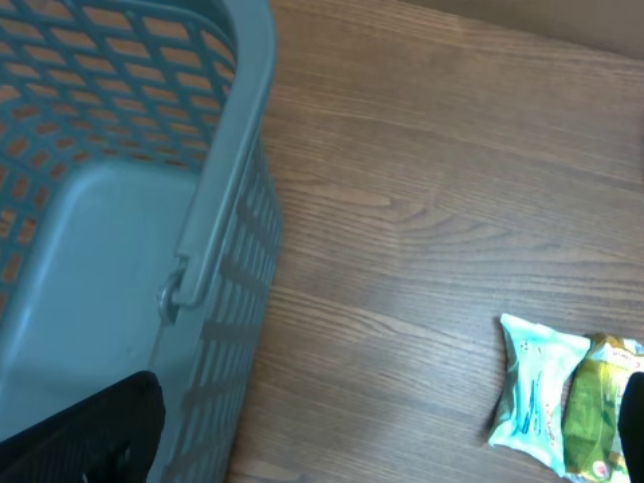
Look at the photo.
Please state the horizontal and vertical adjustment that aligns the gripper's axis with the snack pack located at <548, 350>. right: 0.156 metres / down: 0.203 metres
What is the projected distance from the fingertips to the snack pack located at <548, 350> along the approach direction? around 0.258 metres
